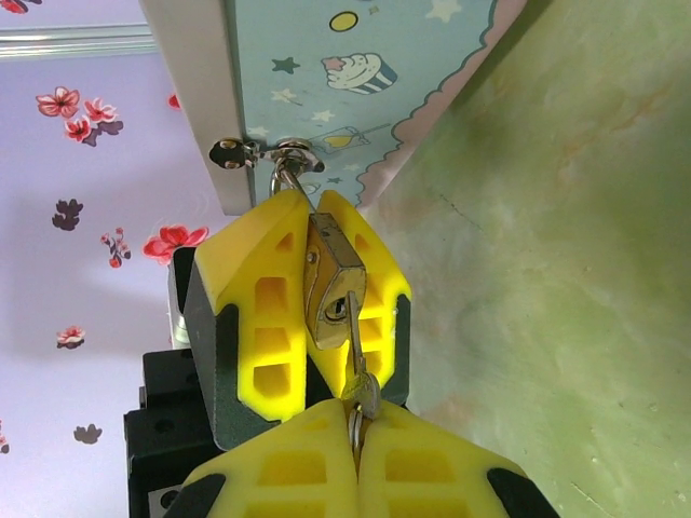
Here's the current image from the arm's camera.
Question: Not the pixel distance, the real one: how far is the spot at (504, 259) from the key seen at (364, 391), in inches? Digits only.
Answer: 3.2

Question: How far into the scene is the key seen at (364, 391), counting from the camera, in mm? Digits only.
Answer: 86

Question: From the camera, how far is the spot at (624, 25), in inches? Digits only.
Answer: 3.4

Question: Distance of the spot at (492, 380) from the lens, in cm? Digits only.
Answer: 16.5

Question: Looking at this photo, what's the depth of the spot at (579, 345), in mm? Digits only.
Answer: 115

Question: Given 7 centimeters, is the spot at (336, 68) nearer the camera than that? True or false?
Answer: false

